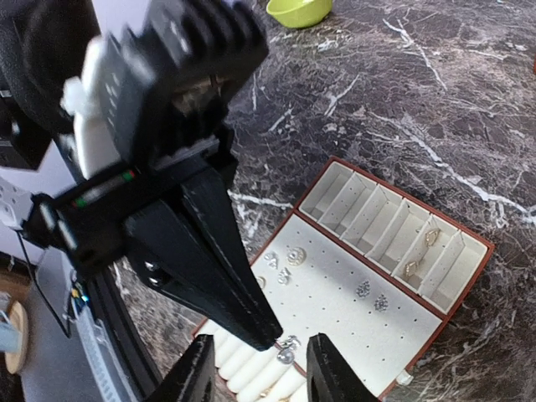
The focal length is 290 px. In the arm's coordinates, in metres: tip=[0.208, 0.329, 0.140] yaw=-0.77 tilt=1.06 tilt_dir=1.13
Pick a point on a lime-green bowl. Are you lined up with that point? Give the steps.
Lime-green bowl: at (293, 12)
Going straight down, the gripper lands at: (347, 345)
Gap right in the image ≈ 0.009 m (as if seen from straight overhead; perspective puts the point's pixel left of the landing spot)
Gap up in the image ≈ 0.419 m
Image right, in the arm's axes = (cos(yaw), sin(yaw)) = (cos(-0.77), sin(-0.77)) = (0.718, -0.696)
Image up, in the arm's axes = (-sin(yaw), cos(yaw)) = (0.696, 0.718)
Move = gap right × image right + gap up × image up = 0.009 × (0.718, -0.696) + 0.419 × (0.696, 0.718) = (0.298, 0.295) m
New position = tip + move = (0.208, 0.329) + (0.298, 0.295) = (0.506, 0.624) m
Distance to move = √(0.298² + 0.295²) = 0.419 m
Lined up (within 0.02 m)? 0.419 ≥ 0.02, so no
